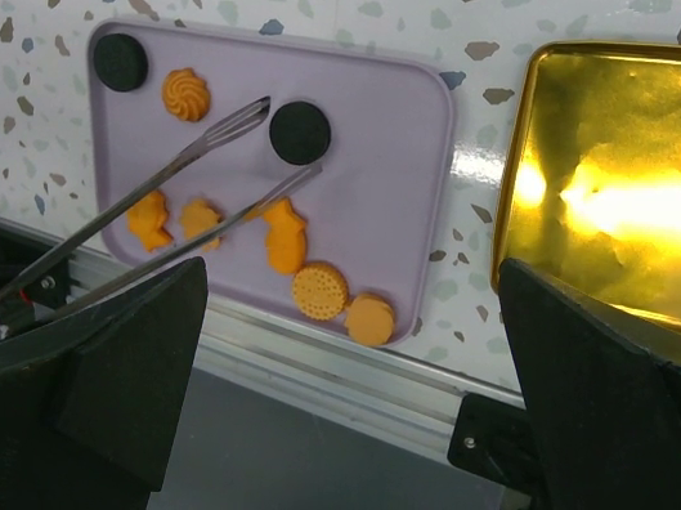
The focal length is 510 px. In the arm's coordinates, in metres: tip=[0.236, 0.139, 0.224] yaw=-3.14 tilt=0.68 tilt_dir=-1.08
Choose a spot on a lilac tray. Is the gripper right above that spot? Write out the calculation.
Lilac tray: at (370, 206)
Going straight down, the gripper lands at: (466, 150)
Error right in the picture ≈ -0.068 m
Error up in the picture ≈ -0.046 m
Picture right, in the arm's axes = (cos(yaw), sin(yaw)) = (cos(-3.14), sin(-3.14)) = (-1.000, -0.002)
Picture up, in the arm's axes = (-sin(yaw), cos(yaw)) = (0.002, -1.000)
Move = error right × picture right + error up × picture up = -0.068 × (-1.000, -0.002) + (-0.046) × (0.002, -1.000) = (0.068, 0.046) m
New position = tip + move = (0.236, 0.139) + (0.068, 0.046) = (0.304, 0.185) m
Distance to move = √(0.068² + 0.046²) = 0.082 m
Lined up (within 0.02 m)? 0.082 ≥ 0.02, so no
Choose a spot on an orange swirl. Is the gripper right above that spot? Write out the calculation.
Orange swirl: at (184, 92)
Going straight down, the gripper lands at: (466, 150)
Error right in the picture ≈ -0.215 m
Error up in the picture ≈ 0.034 m
Picture right, in the arm's axes = (cos(yaw), sin(yaw)) = (cos(-3.14), sin(-3.14)) = (-1.000, -0.002)
Picture up, in the arm's axes = (-sin(yaw), cos(yaw)) = (0.002, -1.000)
Move = error right × picture right + error up × picture up = -0.215 × (-1.000, -0.002) + 0.034 × (0.002, -1.000) = (0.215, -0.034) m
New position = tip + move = (0.236, 0.139) + (0.215, -0.034) = (0.451, 0.105) m
Distance to move = √(0.215² + (-0.034)²) = 0.218 m
Lined up (within 0.02 m)? 0.218 ≥ 0.02, so no
